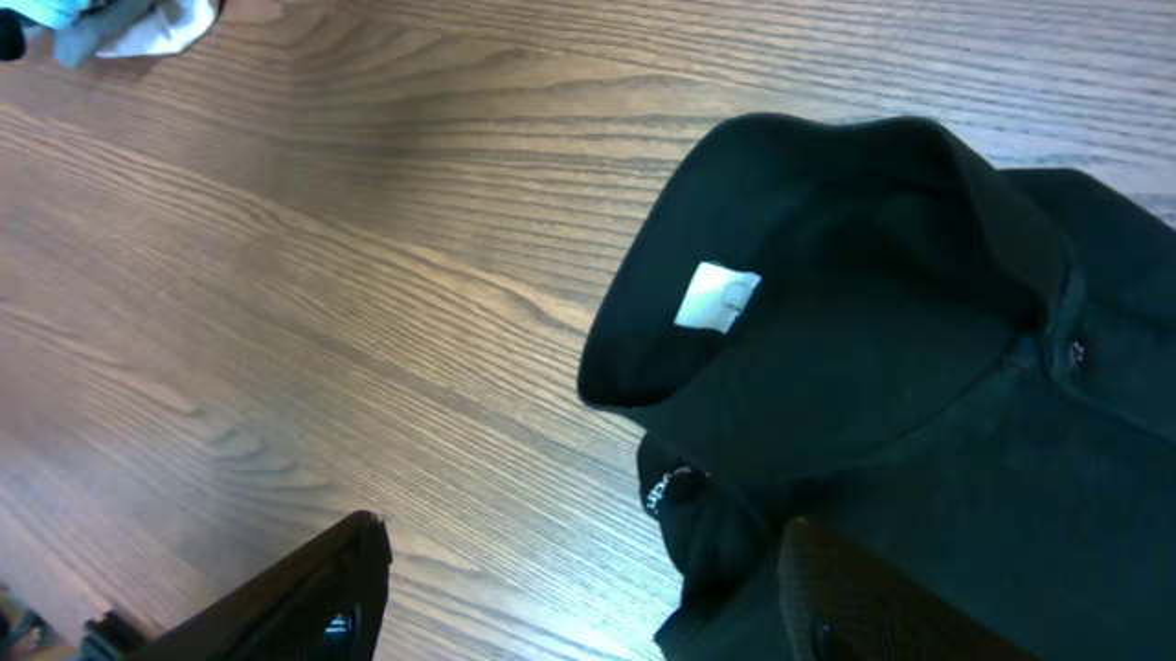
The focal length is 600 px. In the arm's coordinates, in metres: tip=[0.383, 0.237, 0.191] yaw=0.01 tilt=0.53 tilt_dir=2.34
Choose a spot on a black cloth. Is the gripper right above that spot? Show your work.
Black cloth: at (928, 395)
Where the gripper would land: (733, 390)
Gap right in the picture: about 0.074 m
Gap up in the picture: about 0.002 m
Picture right, in the arm's axes = (cos(yaw), sin(yaw)) = (cos(0.01), sin(0.01)) = (1.000, 0.010)
Picture up, in the arm's axes = (-sin(yaw), cos(yaw)) = (-0.010, 1.000)
Move = gap right * picture right + gap up * picture up = 0.074 * (1.000, 0.010) + 0.002 * (-0.010, 1.000) = (0.074, 0.003) m
New position = tip + move = (0.383, 0.237) + (0.074, 0.003) = (0.457, 0.240) m
Distance to move = sqrt(0.074^2 + 0.003^2) = 0.074 m
Lined up (within 0.02 m)? 0.074 >= 0.02, so no
